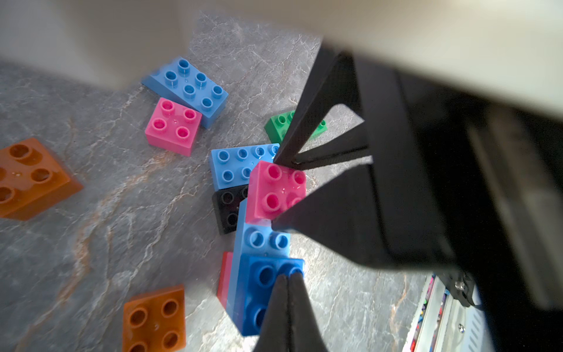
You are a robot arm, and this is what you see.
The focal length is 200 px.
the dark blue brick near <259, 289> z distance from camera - 0.096 m
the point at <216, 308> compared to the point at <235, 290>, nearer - The point at <235, 290>
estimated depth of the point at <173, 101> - 0.167 m
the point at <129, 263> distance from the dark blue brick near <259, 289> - 0.102 m
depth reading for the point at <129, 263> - 0.135 m
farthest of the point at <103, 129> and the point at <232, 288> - The point at <103, 129>
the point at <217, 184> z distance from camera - 0.157 m
